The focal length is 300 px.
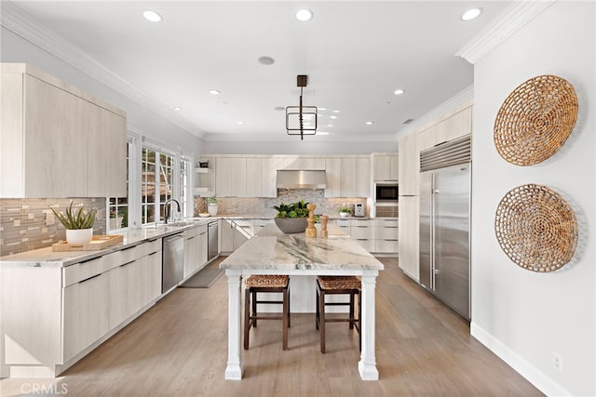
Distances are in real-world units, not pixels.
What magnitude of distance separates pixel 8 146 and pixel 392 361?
3318 millimetres

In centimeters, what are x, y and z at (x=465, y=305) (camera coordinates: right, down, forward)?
(178, 114, 324)

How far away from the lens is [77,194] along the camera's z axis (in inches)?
105

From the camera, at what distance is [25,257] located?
2297 mm

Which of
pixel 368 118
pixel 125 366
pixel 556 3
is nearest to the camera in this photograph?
pixel 556 3

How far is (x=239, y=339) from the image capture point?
7.45 feet

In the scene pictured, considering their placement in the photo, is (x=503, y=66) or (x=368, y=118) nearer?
(x=503, y=66)

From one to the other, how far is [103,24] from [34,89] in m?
0.80

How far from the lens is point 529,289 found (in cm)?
222

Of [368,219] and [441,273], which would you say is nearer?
[441,273]

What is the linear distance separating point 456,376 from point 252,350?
1.63 metres

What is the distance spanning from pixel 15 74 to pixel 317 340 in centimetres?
316

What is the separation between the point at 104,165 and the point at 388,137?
19.5ft

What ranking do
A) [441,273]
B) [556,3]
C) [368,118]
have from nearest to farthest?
[556,3] < [441,273] < [368,118]

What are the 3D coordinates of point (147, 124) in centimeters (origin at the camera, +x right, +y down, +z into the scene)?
(-226, -112, 456)

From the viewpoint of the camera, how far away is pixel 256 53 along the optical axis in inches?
121

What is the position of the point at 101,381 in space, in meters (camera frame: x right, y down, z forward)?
(-1.42, 1.33, 2.20)

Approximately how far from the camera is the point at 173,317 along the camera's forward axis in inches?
133

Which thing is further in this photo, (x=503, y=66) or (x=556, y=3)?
(x=503, y=66)

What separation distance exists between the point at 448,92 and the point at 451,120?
96 cm

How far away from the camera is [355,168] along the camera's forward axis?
699 centimetres

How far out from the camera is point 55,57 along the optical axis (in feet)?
9.30

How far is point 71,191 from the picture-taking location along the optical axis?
8.55 feet
